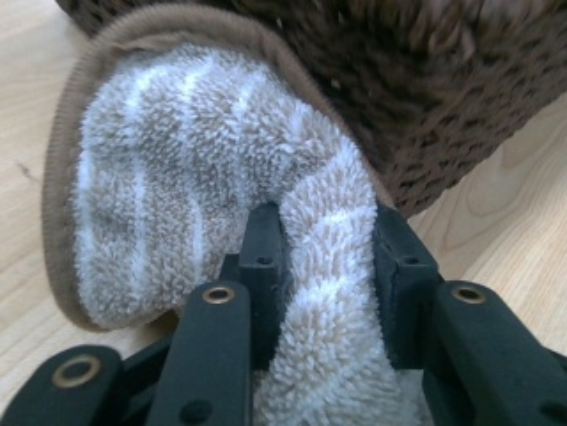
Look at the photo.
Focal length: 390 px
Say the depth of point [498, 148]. Point [498, 148] sits about 221 millimeters away.
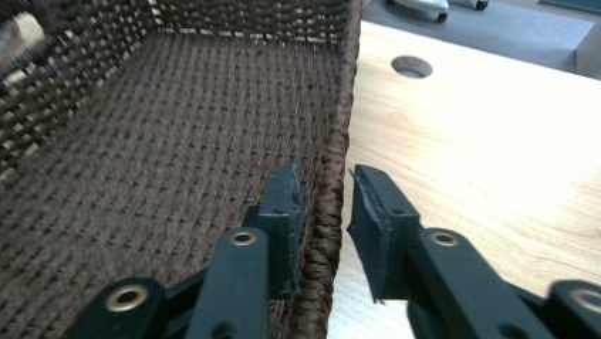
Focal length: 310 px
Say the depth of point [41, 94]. Point [41, 94] sits about 257 millimeters away.
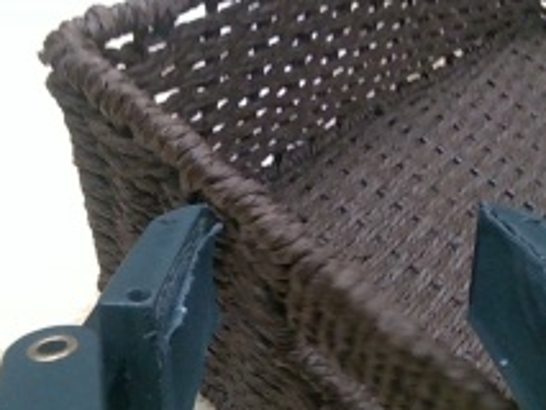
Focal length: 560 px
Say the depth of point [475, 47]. Point [475, 47] sits about 367 millimeters away.
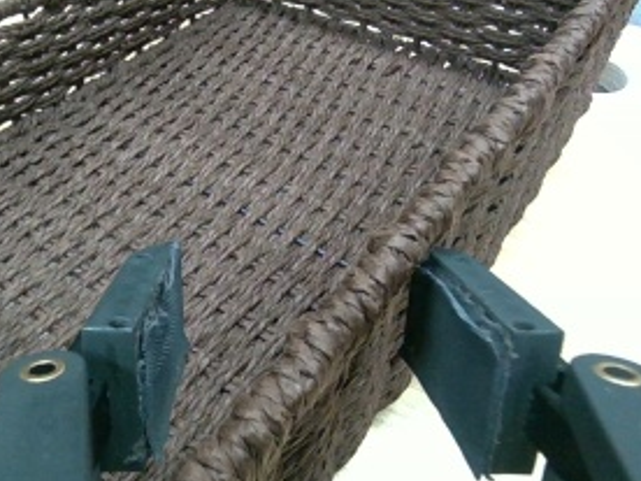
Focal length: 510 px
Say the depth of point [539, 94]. Point [539, 94] sits about 131 millimeters away.
